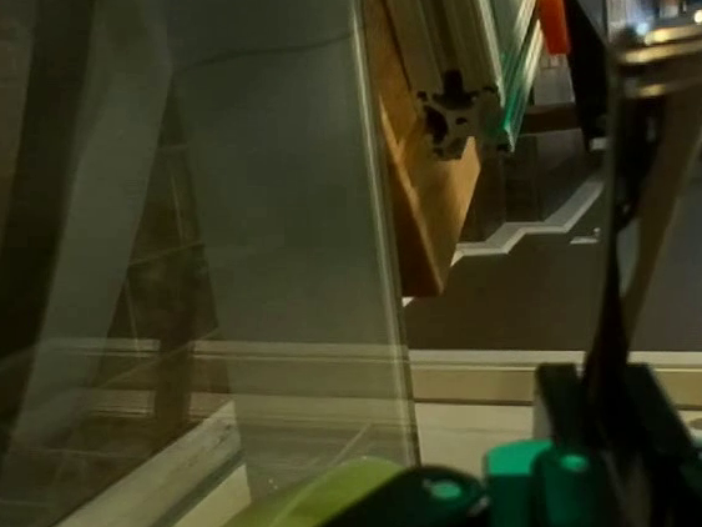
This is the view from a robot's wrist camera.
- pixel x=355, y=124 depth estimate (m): 0.267
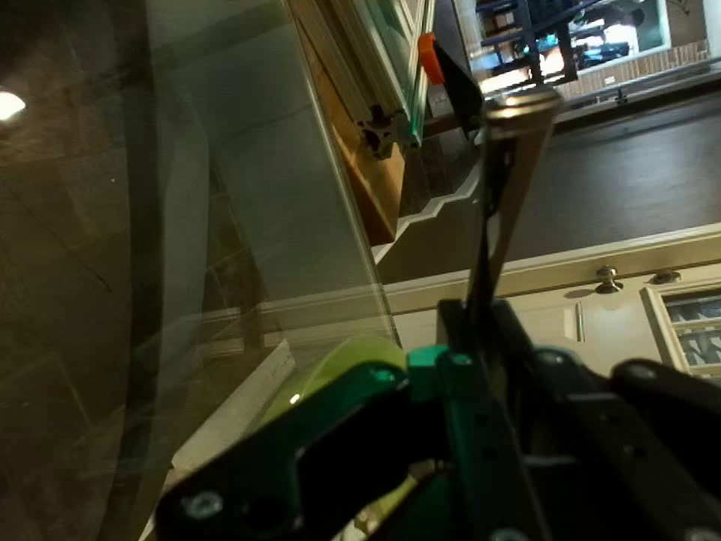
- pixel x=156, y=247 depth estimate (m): 0.272
